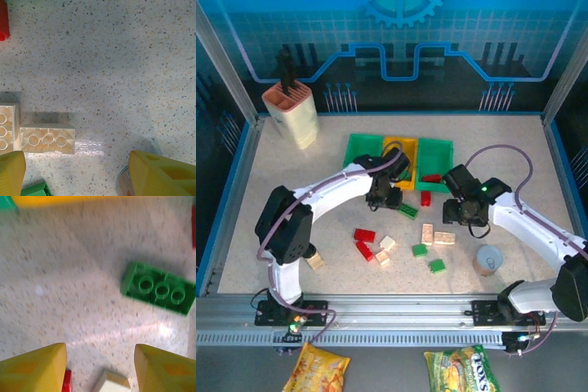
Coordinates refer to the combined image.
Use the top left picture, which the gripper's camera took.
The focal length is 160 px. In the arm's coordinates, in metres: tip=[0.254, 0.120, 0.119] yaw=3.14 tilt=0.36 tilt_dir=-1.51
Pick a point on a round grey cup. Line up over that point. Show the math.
Round grey cup: at (123, 186)
Going straight down, the gripper lands at: (78, 117)
Gap right in the image ≈ 0.054 m
Gap up in the image ≈ -0.081 m
Image right, in the arm's axes = (cos(yaw), sin(yaw)) = (cos(3.14), sin(3.14)) = (-1.000, 0.002)
Image up, in the arm's axes = (-sin(yaw), cos(yaw)) = (-0.002, -1.000)
Move = gap right · image right + gap up · image up = 0.054 · (-1.000, 0.002) + (-0.081) · (-0.002, -1.000) = (-0.054, 0.081) m
New position = tip + move = (0.254, 0.120) + (-0.054, 0.081) = (0.200, 0.201) m
Length of the move = √((-0.054)² + 0.081²) = 0.097 m
Lined up before the move (within 0.02 m)? 0.097 ≥ 0.02, so no
